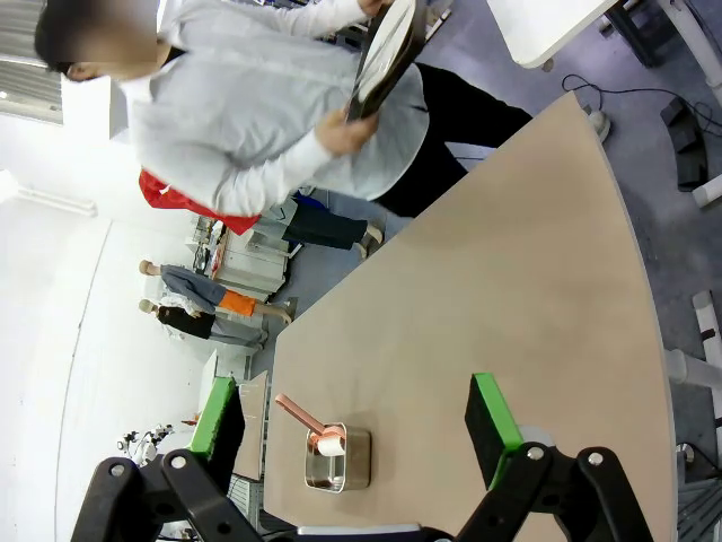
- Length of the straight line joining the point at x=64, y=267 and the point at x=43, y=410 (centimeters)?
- 186.3cm
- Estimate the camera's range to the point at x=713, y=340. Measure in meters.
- 0.775m
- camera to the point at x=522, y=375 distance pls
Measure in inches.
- 17.2in
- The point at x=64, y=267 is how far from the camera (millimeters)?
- 4327mm
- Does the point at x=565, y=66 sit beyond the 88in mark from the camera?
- no
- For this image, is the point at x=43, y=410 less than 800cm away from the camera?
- yes
